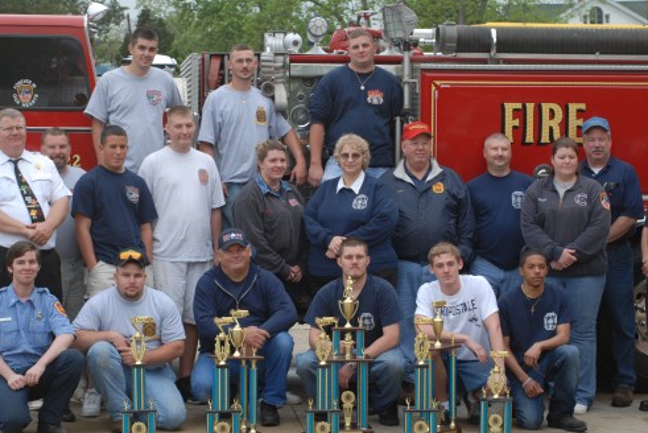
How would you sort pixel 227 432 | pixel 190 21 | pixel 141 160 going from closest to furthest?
pixel 227 432, pixel 141 160, pixel 190 21

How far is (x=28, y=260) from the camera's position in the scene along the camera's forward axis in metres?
8.16

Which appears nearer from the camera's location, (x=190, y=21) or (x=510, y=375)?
(x=510, y=375)

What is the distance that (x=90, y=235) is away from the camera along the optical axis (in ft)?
29.9

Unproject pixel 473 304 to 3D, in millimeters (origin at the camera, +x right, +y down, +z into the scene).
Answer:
(978, 575, 8748)

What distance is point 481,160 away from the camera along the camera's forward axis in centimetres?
1001

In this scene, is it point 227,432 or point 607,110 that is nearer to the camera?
point 227,432

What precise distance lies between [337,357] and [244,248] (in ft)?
3.23

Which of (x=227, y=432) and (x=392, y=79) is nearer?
(x=227, y=432)

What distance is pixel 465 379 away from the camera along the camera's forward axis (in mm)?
8889

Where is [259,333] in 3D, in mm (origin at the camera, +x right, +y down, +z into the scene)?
(-415, 749, 8582)

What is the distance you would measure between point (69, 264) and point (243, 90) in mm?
1780

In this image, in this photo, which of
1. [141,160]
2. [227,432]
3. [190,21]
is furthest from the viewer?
[190,21]

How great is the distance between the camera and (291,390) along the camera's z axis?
1032 cm

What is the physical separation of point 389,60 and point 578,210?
2.06 m

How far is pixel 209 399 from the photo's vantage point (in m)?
8.58

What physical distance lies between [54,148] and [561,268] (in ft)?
11.9

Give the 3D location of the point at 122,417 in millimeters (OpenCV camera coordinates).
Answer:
(-1249, 1245, 8296)

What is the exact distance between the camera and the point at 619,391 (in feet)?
31.7

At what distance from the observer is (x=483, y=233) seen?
9.54m

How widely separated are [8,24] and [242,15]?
36704mm

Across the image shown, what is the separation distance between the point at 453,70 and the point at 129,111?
2.41 metres

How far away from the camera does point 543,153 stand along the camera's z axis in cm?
1008
